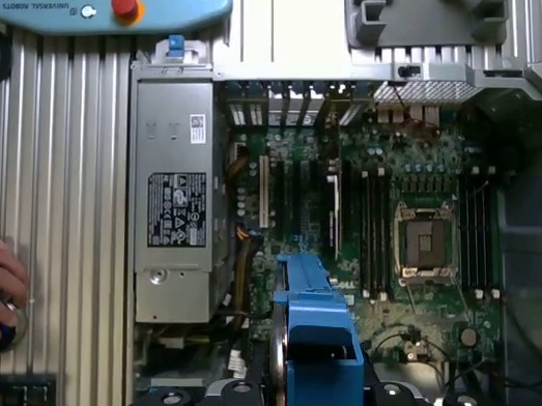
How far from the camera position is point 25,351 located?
51.3 centimetres

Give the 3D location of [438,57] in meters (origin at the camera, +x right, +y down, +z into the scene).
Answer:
(0.223, -0.193, 0.536)

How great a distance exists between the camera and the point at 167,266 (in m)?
0.350

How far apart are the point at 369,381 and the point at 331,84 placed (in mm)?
308

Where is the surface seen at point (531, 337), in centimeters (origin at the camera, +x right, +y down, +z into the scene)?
(28.3, 14.6, 43.9)

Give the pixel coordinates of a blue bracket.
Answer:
[320, 346]

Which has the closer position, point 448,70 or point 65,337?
point 448,70

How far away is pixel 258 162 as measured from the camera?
0.501 m

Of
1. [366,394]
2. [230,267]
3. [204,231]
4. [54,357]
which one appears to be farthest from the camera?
[54,357]

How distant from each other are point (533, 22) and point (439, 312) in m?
0.404

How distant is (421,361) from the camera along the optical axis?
491mm

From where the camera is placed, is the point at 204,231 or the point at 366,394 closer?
the point at 366,394

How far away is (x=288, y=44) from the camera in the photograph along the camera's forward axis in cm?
52.7

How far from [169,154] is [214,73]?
0.081 m

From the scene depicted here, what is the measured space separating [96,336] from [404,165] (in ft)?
1.454

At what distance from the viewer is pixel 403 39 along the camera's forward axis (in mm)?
526

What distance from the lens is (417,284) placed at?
0.498m

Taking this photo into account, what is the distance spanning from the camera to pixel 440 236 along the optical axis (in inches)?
19.64
